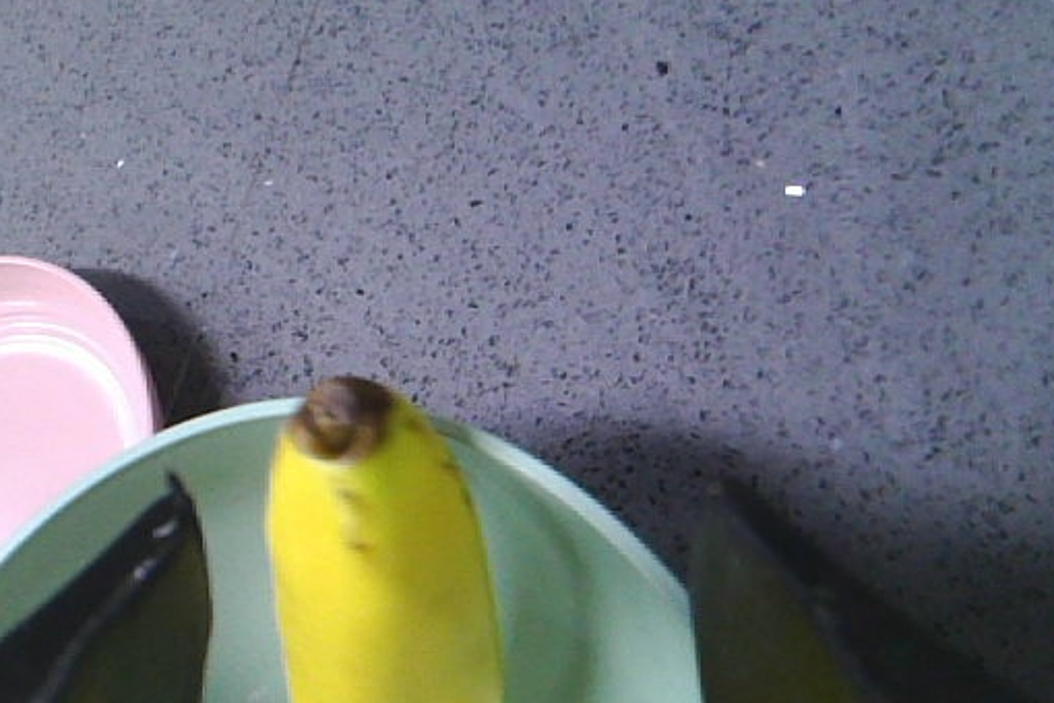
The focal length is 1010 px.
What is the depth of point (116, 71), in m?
0.43
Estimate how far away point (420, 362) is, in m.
0.31
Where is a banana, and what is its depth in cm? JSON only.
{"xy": [373, 532], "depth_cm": 16.5}
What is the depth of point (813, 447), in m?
0.25
